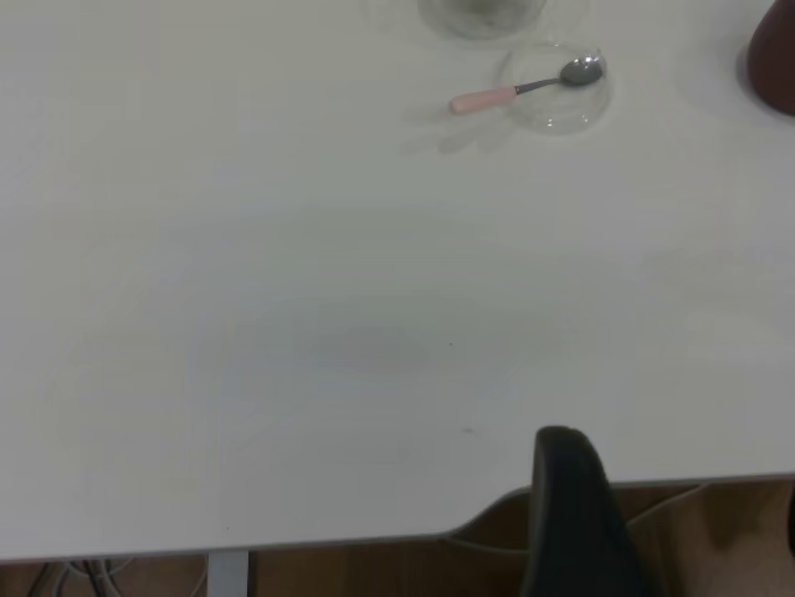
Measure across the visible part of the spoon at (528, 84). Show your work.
Physical size ≈ 12.3 cm
Endpoints: (450, 103), (601, 67)
Apparent size = √((601 - 450)² + (103 - 67)²) = 155 px
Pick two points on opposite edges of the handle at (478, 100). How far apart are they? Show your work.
Physical size ≈ 5.3 cm
Endpoints: (449, 108), (516, 91)
Apparent size = √((516 - 449)² + (108 - 91)²) = 69 px
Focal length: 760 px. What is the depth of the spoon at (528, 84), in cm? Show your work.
Distance from the camera = focal length × physical size / apparent size = 760 × 12.3 / 155 = 60.3 cm
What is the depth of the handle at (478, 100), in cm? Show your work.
Distance from the camera = focal length × physical size / apparent size = 760 × 5.3 / 69 = 58.4 cm
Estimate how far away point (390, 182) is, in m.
0.554
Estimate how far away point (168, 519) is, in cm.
44.8
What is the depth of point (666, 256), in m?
0.532
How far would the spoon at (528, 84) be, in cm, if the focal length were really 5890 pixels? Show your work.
Distance from the camera = focal length × physical size / apparent size = 5890 × 12.3 / 155 = 467.4 cm
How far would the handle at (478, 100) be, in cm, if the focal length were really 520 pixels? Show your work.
Distance from the camera = focal length × physical size / apparent size = 520 × 5.3 / 69 = 39.9 cm
